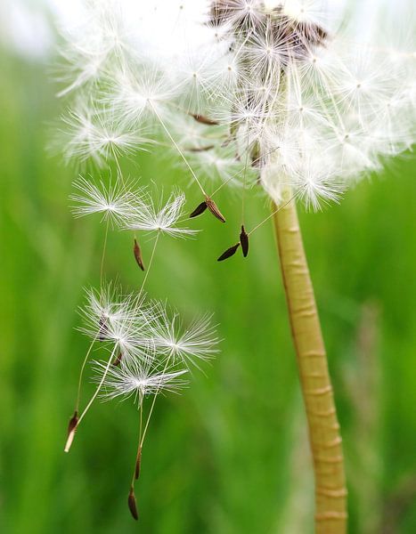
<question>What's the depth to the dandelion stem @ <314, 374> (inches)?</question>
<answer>Roughly 5 in from the viewpoint.</answer>
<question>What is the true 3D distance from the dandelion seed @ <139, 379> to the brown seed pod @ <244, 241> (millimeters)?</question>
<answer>~21 mm</answer>
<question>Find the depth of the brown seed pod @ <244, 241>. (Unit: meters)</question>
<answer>0.12 m or so.</answer>
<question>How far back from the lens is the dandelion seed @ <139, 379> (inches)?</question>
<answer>5 in or so.</answer>
